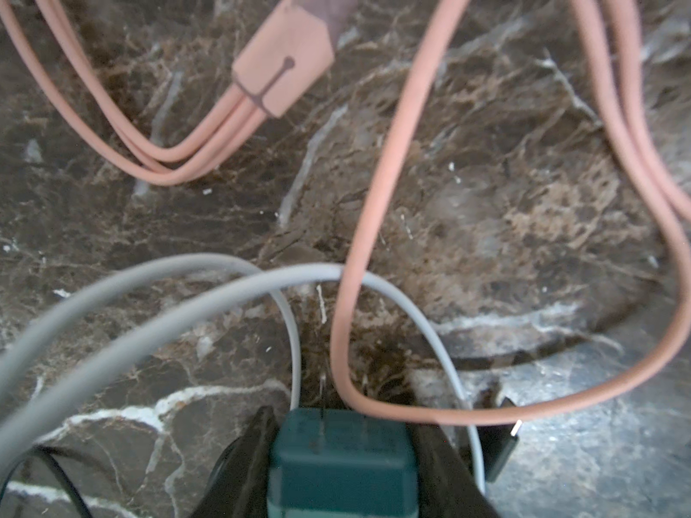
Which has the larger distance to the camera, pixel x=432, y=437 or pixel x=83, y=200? pixel x=83, y=200
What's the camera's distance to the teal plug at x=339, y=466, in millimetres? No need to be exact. 75
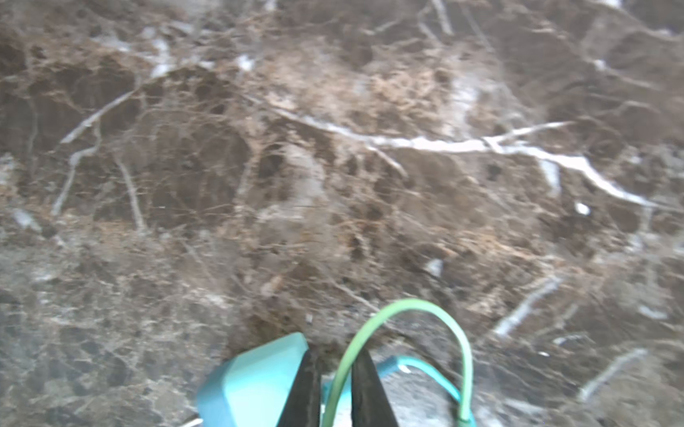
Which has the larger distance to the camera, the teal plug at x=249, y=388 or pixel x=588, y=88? pixel x=588, y=88
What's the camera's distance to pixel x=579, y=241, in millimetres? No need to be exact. 143
